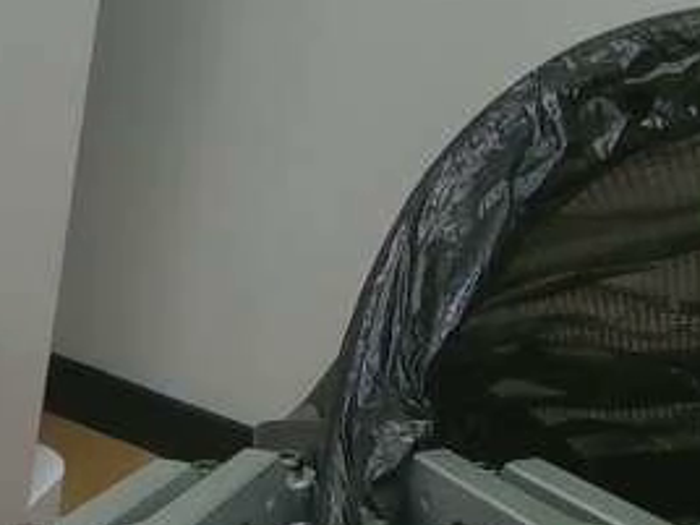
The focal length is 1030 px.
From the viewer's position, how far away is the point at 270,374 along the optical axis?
0.883 m

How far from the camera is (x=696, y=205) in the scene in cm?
25.5

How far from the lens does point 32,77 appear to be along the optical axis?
52.3cm

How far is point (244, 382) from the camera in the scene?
0.894 metres

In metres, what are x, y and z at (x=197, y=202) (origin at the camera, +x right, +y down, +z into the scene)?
(-0.128, -0.051, 0.855)

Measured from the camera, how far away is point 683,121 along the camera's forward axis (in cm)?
24.1

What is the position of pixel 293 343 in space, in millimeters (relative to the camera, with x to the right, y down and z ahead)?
(-48, 67, 868)

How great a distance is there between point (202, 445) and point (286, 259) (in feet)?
0.639

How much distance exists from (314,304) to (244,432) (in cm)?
13.1

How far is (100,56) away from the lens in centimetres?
83.6

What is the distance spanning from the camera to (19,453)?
64.5 centimetres

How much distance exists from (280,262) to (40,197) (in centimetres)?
30.4

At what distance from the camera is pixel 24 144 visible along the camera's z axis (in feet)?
1.764

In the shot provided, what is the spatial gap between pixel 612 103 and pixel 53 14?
14.76 inches

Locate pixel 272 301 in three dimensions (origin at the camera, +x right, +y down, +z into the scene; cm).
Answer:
(-6.5, 3.2, 86.2)

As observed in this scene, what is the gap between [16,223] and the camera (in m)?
0.554

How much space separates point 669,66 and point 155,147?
0.665 metres
